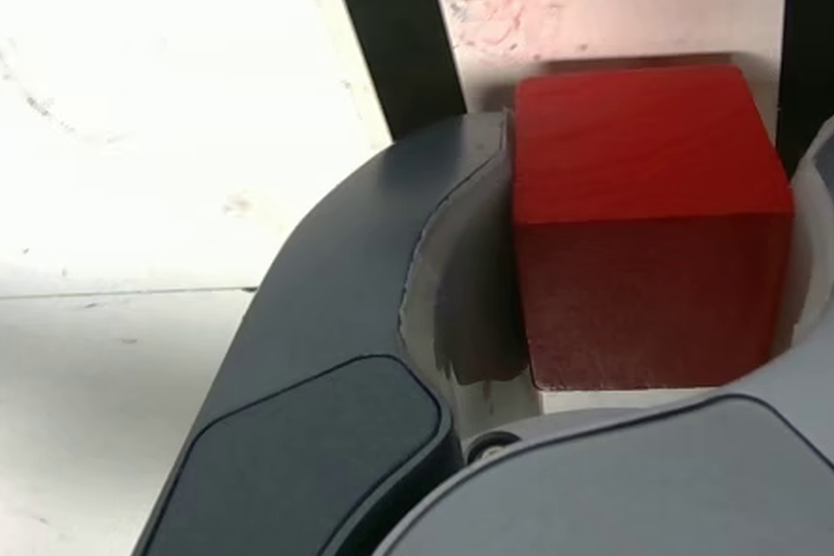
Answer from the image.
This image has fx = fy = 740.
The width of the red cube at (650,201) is 3.8 cm.
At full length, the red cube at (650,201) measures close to 5.4 cm.
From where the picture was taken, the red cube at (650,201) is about 10.3 cm away.
